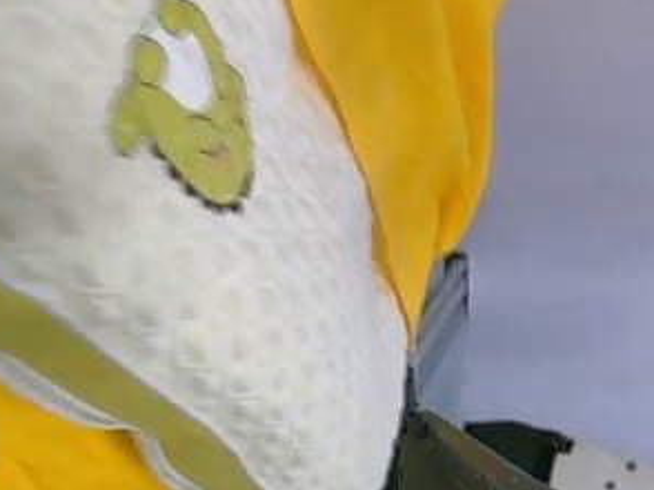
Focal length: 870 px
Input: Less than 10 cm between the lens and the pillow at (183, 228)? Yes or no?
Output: No
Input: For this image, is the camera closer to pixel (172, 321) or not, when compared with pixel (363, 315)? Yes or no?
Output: Yes
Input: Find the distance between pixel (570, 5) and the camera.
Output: 77.1 cm
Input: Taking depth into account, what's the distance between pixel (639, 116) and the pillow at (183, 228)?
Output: 64.4 cm
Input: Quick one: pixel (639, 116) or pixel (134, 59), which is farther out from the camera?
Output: Pixel (639, 116)
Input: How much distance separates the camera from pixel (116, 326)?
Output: 21.3 cm
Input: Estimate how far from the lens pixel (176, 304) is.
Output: 22.7 cm
